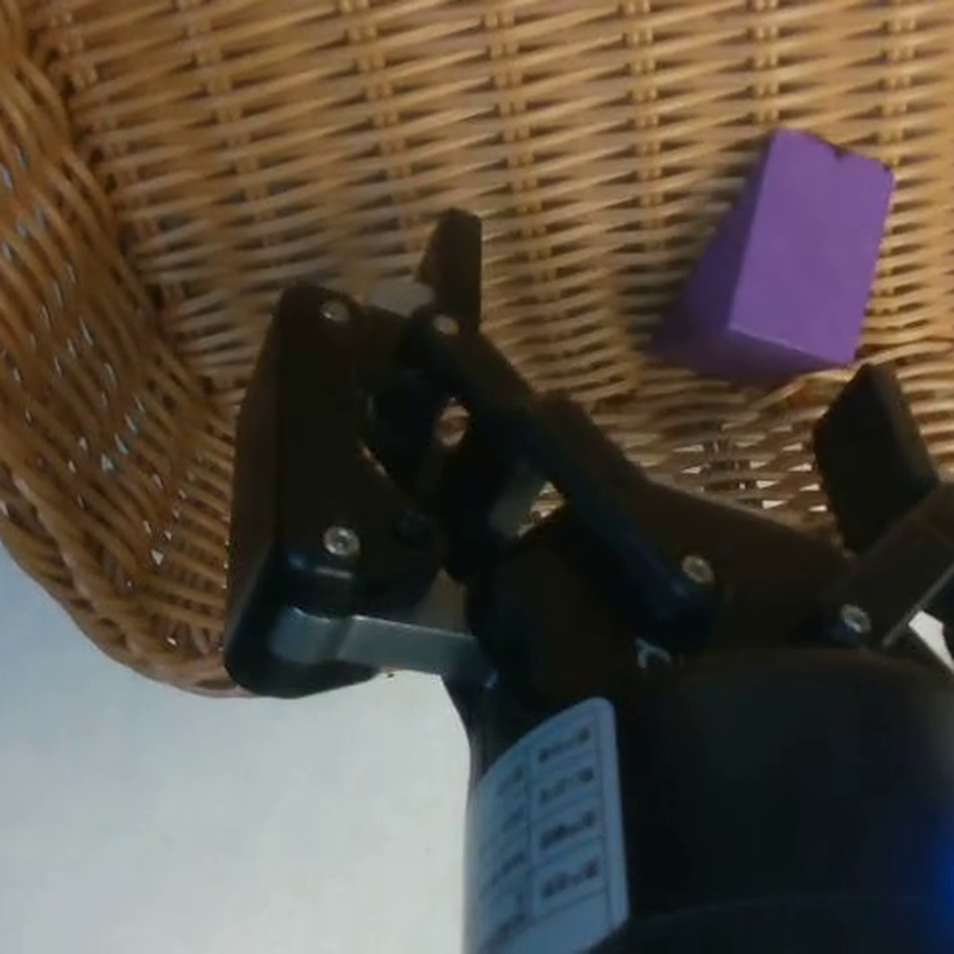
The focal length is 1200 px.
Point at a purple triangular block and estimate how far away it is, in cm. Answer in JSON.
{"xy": [786, 257], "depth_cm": 24.9}
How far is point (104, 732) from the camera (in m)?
0.380
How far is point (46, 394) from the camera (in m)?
0.243
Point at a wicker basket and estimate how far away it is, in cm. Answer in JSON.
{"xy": [82, 396], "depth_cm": 25.1}
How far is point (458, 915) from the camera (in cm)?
44.9
